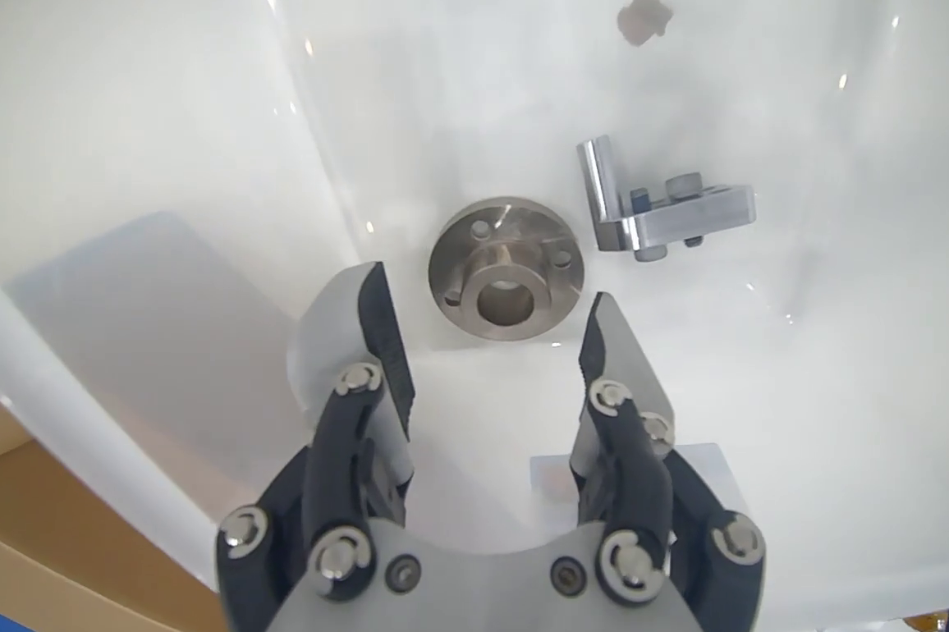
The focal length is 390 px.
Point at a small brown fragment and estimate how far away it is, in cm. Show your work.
Position in the image: (643, 18)
Endpoints: (624, 37), (663, 4)
Span in the image = √((663 - 624)² + (37 - 4)²) = 51 px
Actual span ≈ 1.2 cm
Distance = focal length · actual span / span in the image = 390 · 1.2 / 51 = 9.2 cm
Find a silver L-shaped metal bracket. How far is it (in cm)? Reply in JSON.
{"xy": [662, 212], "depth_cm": 11.1}
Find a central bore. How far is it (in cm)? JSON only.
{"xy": [504, 288], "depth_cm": 13.5}
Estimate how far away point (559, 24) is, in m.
0.101
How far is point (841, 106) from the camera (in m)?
0.106
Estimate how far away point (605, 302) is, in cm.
12.4
